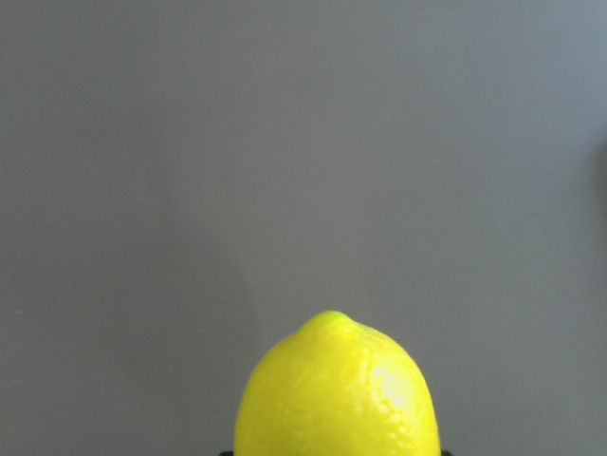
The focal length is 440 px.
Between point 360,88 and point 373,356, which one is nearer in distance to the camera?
point 373,356

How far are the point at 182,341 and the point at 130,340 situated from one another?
0.027 meters

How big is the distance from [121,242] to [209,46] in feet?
0.388

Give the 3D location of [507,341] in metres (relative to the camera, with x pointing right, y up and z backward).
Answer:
(0.115, -0.063, -0.249)

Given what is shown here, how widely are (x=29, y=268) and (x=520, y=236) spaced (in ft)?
0.883

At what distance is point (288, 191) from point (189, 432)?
0.138m

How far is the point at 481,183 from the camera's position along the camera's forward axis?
25.5cm

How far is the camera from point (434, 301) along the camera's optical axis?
9.73 inches

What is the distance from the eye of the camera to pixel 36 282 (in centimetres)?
22.9

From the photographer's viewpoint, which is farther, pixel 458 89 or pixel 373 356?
pixel 458 89

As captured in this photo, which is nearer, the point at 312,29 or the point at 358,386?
the point at 358,386

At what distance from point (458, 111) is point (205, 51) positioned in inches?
5.84

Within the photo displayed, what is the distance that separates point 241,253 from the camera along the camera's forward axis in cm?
24.0

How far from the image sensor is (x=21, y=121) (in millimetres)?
234

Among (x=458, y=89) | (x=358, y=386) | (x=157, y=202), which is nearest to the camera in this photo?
(x=358, y=386)

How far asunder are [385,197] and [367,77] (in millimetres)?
70

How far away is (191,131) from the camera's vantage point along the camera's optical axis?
24.2 centimetres

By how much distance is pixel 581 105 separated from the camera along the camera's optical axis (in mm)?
264

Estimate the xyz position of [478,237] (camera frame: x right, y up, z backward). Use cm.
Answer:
(10.0, -0.4, -25.2)

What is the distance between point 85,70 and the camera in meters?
0.239

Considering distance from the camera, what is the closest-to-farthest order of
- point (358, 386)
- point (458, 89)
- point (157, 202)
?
1. point (358, 386)
2. point (157, 202)
3. point (458, 89)

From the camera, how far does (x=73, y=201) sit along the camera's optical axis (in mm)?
234

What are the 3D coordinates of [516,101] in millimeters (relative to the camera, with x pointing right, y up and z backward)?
(125, 76, -260)
